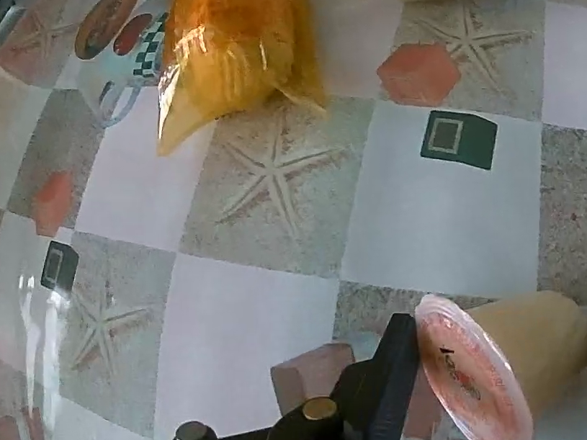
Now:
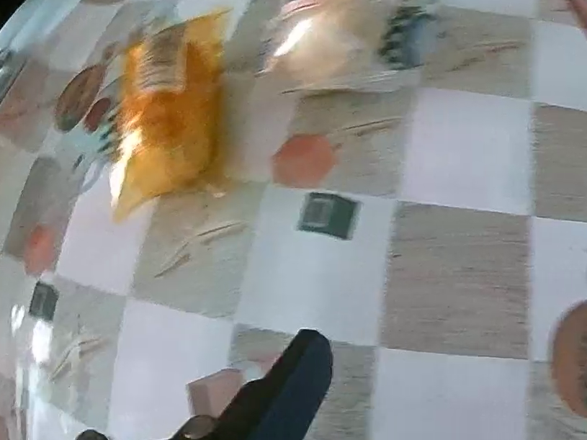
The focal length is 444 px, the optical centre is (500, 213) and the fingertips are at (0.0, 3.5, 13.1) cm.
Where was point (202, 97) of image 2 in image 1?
out of view
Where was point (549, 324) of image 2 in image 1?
out of view
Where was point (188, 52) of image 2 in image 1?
out of view
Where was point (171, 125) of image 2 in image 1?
[249, 19]
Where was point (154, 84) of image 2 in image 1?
out of view
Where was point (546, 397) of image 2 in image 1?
out of view
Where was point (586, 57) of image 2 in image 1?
out of view
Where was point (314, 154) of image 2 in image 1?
[432, 67]
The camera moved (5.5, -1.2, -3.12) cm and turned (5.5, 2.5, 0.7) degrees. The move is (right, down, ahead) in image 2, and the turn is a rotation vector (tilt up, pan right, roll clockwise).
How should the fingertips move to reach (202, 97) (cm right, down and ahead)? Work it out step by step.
Same point in image 1: out of view, so can't triangulate
Depth ≈ 16.6 cm
Right of the camera ≈ -13.8 cm
Down from the camera ≈ -5.4 cm
From the fingertips = (right, down, depth) − fingertips = (-13.8, -5.4, 16.6) − (0.0, 3.5, 13.1) = (-13.8, -8.9, 3.5) cm
Between the fingers? no
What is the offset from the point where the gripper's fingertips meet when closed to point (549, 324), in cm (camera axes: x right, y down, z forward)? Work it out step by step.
Same point in image 1: out of view, so can't triangulate
Depth ≈ 18.5 cm
Right of the camera ≈ 2.1 cm
Down from the camera ≈ 4.8 cm
From the fingertips = (right, down, depth) − fingertips = (2.1, 4.8, 18.5) − (0.0, 3.5, 13.1) = (2.1, 1.3, 5.4) cm
Between the fingers? no
